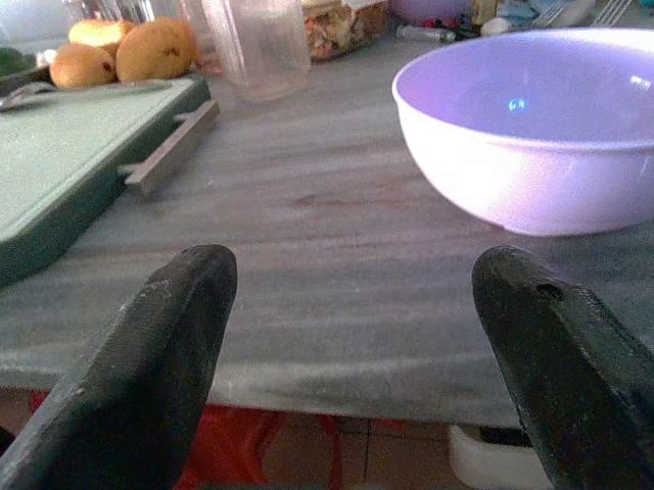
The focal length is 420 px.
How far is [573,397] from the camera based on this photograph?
0.207 ft

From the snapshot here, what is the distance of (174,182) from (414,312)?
0.630 feet

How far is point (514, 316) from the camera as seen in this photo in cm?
8.1

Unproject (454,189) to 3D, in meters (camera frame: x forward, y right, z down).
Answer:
(0.161, 0.049, -0.021)

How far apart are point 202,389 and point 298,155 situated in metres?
0.222

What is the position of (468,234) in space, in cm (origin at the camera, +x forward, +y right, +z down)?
(19.2, 6.5, -0.4)

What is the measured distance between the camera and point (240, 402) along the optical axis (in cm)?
14.9

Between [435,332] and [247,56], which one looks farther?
[247,56]

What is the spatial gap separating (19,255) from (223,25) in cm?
24.5

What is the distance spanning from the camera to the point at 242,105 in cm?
38.4

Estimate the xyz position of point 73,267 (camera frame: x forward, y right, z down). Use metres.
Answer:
(0.218, -0.133, 0.013)

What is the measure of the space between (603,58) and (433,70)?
8.3cm

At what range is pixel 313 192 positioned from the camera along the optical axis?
0.241m

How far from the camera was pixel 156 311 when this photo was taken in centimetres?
6.7

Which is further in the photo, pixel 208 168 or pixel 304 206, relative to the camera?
pixel 208 168

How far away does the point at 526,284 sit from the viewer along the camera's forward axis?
0.079 m

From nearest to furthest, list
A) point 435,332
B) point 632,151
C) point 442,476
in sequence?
point 632,151 → point 435,332 → point 442,476

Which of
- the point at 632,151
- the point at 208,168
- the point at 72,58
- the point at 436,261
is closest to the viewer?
the point at 632,151

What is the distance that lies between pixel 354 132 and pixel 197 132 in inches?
4.90

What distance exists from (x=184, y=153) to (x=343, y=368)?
0.221 m

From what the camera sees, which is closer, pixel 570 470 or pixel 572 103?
pixel 570 470

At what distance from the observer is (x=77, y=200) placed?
244 mm

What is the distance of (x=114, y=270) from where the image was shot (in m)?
0.211
